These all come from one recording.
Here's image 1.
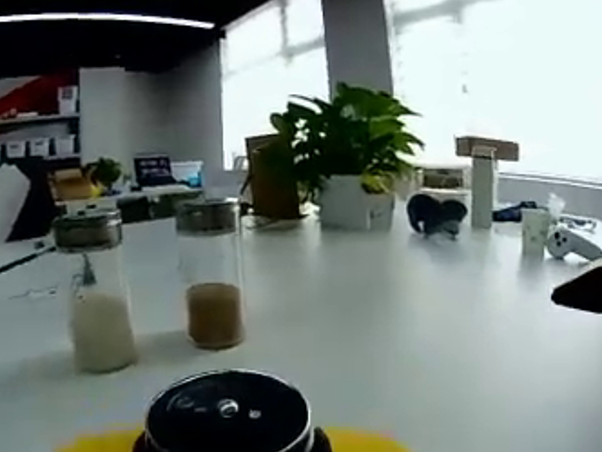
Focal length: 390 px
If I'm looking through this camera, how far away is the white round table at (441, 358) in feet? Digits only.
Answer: 0.9
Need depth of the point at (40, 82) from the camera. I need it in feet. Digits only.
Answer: 12.7
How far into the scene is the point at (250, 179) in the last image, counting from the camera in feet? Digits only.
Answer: 3.8
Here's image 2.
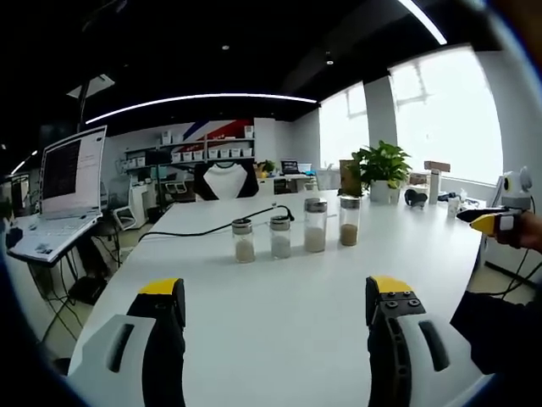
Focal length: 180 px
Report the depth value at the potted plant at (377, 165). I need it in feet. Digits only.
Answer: 2.9
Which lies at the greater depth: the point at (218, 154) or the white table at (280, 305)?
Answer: point at (218, 154)
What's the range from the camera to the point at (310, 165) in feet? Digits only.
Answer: 12.5
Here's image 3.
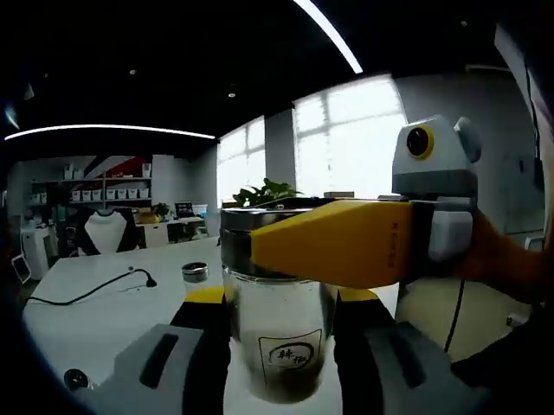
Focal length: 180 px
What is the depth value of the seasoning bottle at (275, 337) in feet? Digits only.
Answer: 0.2
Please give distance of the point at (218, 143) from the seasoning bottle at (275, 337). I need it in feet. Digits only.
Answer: 15.4
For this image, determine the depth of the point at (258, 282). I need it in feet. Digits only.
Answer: 0.2
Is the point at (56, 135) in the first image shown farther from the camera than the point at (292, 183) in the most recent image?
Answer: yes
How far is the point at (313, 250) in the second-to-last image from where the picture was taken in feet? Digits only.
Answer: 1.3
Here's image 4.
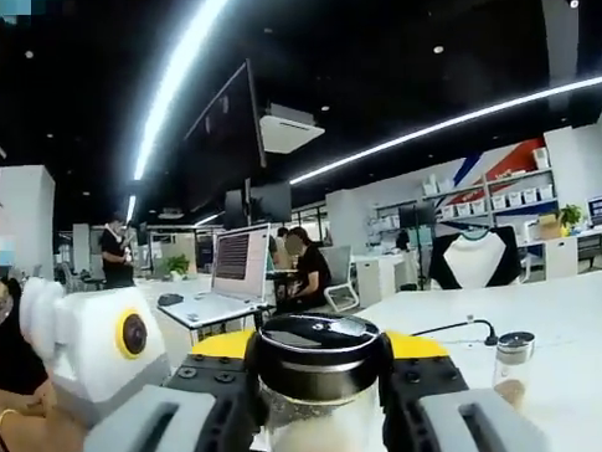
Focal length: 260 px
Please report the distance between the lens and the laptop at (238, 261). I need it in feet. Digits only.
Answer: 2.9
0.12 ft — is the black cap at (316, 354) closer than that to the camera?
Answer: no
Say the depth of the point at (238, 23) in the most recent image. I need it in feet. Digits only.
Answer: 5.8
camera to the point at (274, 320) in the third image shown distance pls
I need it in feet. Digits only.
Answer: 0.2
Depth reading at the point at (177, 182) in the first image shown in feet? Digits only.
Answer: 10.9
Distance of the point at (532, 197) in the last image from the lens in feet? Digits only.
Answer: 10.3
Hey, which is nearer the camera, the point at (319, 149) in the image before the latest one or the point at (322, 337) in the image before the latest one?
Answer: point at (322, 337) in the image before the latest one
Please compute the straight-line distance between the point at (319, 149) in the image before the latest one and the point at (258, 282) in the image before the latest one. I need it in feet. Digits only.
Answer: 8.7
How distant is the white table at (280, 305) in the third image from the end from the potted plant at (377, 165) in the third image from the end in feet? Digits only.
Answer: 3.1
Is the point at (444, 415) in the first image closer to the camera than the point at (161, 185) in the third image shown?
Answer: yes
